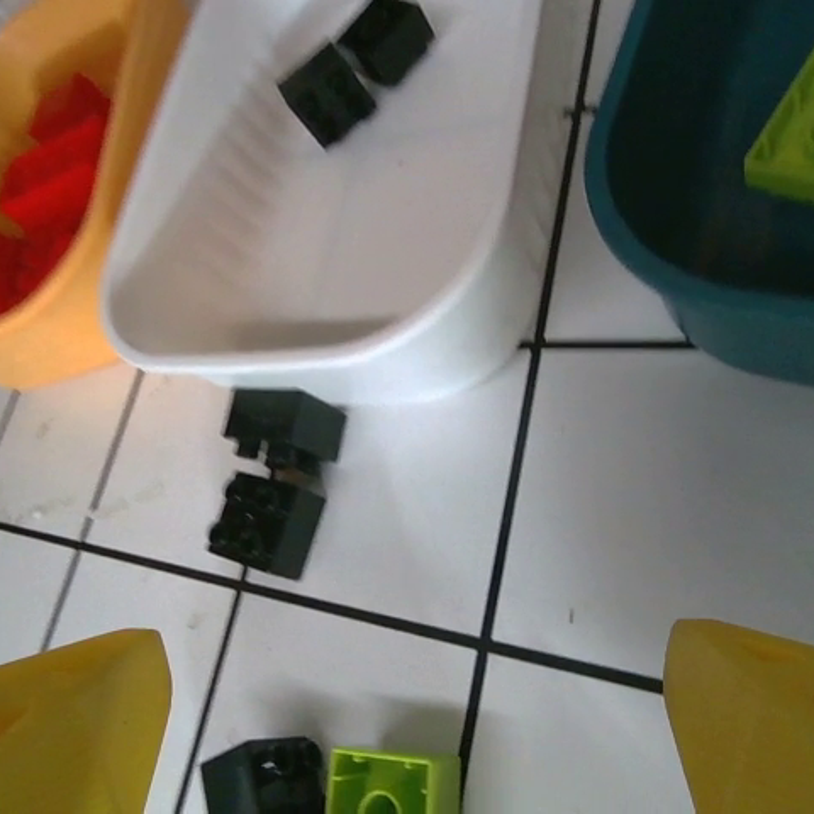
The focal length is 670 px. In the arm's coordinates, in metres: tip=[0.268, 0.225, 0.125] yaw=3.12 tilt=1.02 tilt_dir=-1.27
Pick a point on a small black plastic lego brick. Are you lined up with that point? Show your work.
Small black plastic lego brick: at (389, 38)
Going straight down, the gripper lands at: (604, 704)
Offset right in the picture ≈ -0.042 m
Offset up in the picture ≈ 0.265 m
Picture right, in the arm's axes = (cos(yaw), sin(yaw)) = (cos(3.12), sin(3.12)) = (-1.000, 0.022)
Picture up, in the arm's axes = (-sin(yaw), cos(yaw)) = (-0.022, -1.000)
Move = offset right × picture right + offset up × picture up = -0.042 × (-1.000, 0.022) + 0.265 × (-0.022, -1.000) = (0.036, -0.266) m
Target = tip + move = (0.268, 0.225) + (0.036, -0.266) = (0.304, -0.041) m
Distance to move = √(0.036² + (-0.266)²) = 0.268 m
Lined up (within 0.02 m)? 0.268 ≥ 0.02, so no
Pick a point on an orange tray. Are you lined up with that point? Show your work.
Orange tray: at (38, 351)
Going straight down, the gripper lands at: (604, 704)
Offset right in the picture ≈ -0.223 m
Offset up in the picture ≈ 0.156 m
Picture right, in the arm's axes = (cos(yaw), sin(yaw)) = (cos(3.12), sin(3.12)) = (-1.000, 0.022)
Picture up, in the arm's axes = (-sin(yaw), cos(yaw)) = (-0.022, -1.000)
Move = offset right × picture right + offset up × picture up = -0.223 × (-1.000, 0.022) + 0.156 × (-0.022, -1.000) = (0.220, -0.161) m
Target = tip + move = (0.268, 0.225) + (0.220, -0.161) = (0.488, 0.064) m
Distance to move = √(0.220² + (-0.161)²) = 0.273 m
Lined up (within 0.02 m)? 0.273 ≥ 0.02, so no
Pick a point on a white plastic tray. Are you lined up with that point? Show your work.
White plastic tray: at (362, 272)
Going straight down, the gripper lands at: (604, 704)
Offset right in the picture ≈ -0.072 m
Offset up in the picture ≈ 0.167 m
Picture right, in the arm's axes = (cos(yaw), sin(yaw)) = (cos(3.12), sin(3.12)) = (-1.000, 0.022)
Picture up, in the arm's axes = (-sin(yaw), cos(yaw)) = (-0.022, -1.000)
Move = offset right × picture right + offset up × picture up = -0.072 × (-1.000, 0.022) + 0.167 × (-0.022, -1.000) = (0.068, -0.169) m
Target = tip + move = (0.268, 0.225) + (0.068, -0.169) = (0.336, 0.056) m
Distance to move = √(0.068² + (-0.169)²) = 0.182 m
Lined up (within 0.02 m)? 0.182 ≥ 0.02, so no
